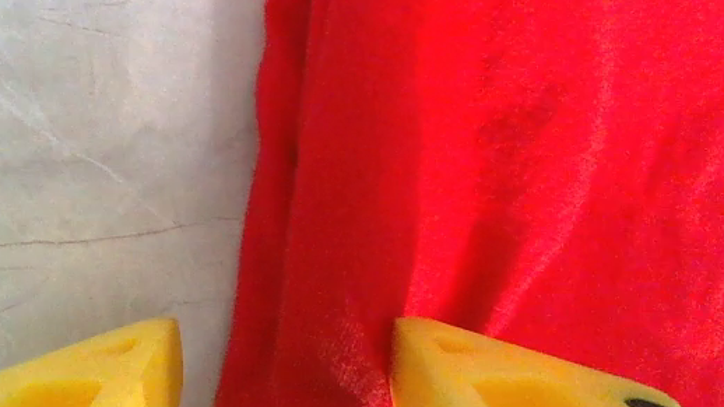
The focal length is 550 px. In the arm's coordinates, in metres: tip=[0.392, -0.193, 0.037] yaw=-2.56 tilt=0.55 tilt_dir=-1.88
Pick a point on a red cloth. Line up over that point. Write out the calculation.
Red cloth: at (471, 81)
Where the gripper would land: (285, 346)
Gap right in the image ~ 0.046 m
Gap up in the image ~ 0.044 m
Image right, in the arm's axes = (cos(yaw), sin(yaw)) = (cos(-2.56), sin(-2.56)) = (-0.836, -0.549)
Image up, in the arm's axes = (-sin(yaw), cos(yaw)) = (0.549, -0.836)
Move = gap right * image right + gap up * image up = 0.046 * (-0.836, -0.549) + 0.044 * (0.549, -0.836) = (-0.014, -0.062) m
New position = tip + move = (0.392, -0.193) + (-0.014, -0.062) = (0.378, -0.255) m
Length of the move = sqrt((-0.014)**2 + (-0.062)**2) = 0.064 m
Lined up before moving (within 0.02 m)? 0.064 >= 0.02, so no
